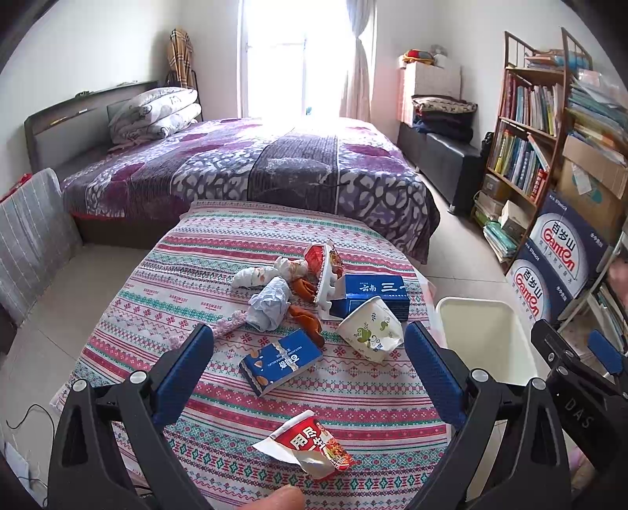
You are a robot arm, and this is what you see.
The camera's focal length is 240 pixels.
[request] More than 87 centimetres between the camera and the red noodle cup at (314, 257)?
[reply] nope
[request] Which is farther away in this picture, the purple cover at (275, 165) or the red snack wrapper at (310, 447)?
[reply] the purple cover
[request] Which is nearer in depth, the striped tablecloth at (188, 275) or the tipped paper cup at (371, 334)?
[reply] the tipped paper cup
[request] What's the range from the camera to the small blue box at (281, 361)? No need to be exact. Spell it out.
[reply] thirty centimetres
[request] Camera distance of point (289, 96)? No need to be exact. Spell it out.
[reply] two hundred twenty centimetres
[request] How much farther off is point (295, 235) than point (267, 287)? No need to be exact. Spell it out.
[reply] sixteen centimetres
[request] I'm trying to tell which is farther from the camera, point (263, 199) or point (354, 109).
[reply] point (354, 109)
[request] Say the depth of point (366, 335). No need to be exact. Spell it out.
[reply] thirty-one centimetres
